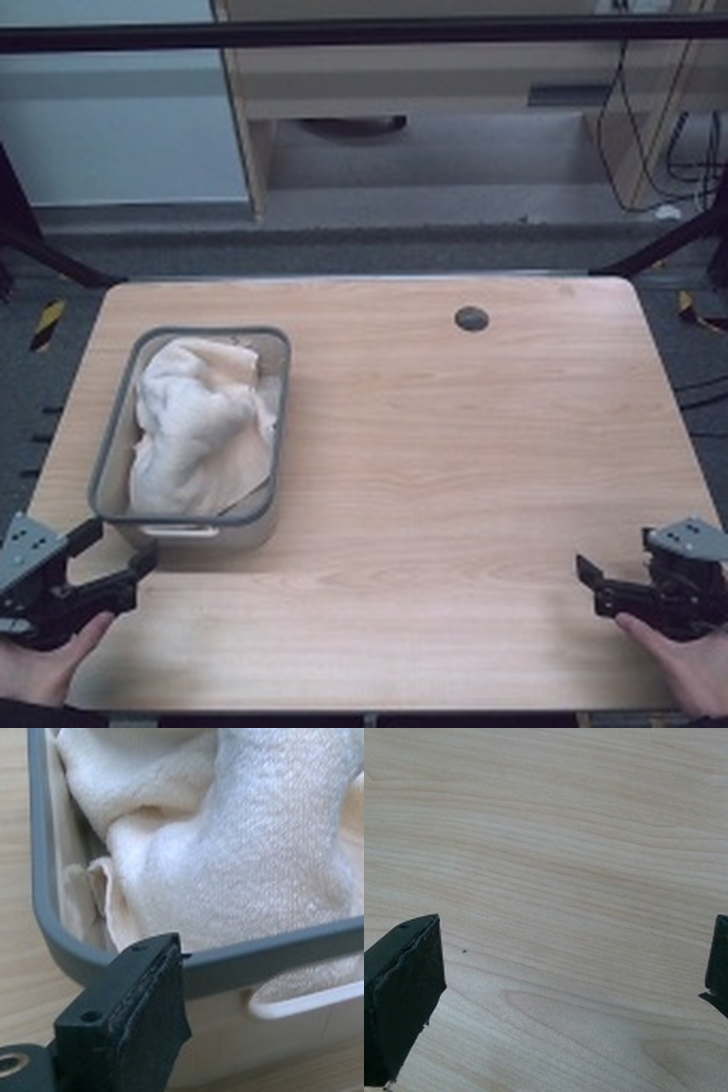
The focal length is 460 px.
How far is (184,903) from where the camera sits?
0.548ft

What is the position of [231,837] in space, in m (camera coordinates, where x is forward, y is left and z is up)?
(0.154, -0.016, 0.024)

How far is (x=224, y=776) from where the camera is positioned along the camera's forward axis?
16.6 centimetres

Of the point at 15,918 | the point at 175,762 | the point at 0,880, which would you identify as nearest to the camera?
the point at 175,762

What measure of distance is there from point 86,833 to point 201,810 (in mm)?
87

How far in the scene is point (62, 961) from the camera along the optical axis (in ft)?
0.42

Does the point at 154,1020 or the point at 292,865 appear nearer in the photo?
the point at 154,1020

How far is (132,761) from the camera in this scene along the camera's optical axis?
0.756 ft

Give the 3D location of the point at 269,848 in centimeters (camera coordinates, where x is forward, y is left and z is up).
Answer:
(14.8, -2.8, 2.0)

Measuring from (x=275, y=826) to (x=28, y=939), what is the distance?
16.3 centimetres

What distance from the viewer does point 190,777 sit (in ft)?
0.69

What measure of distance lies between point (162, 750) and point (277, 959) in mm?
126

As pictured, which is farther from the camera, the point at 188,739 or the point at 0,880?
the point at 0,880

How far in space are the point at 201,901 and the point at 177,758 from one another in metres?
0.08

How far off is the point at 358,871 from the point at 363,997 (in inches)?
4.61

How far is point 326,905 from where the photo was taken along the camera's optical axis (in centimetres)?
15.7

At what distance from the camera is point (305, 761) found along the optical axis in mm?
146

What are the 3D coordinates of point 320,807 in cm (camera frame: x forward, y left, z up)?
(14.7, -4.5, 3.4)

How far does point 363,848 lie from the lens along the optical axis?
25.8 cm

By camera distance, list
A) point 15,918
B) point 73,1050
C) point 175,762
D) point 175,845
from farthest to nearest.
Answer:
point 15,918 > point 175,762 > point 175,845 > point 73,1050

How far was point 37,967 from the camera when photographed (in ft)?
0.82

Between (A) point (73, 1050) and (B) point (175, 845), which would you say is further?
(B) point (175, 845)

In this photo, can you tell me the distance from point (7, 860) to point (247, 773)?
0.664 feet
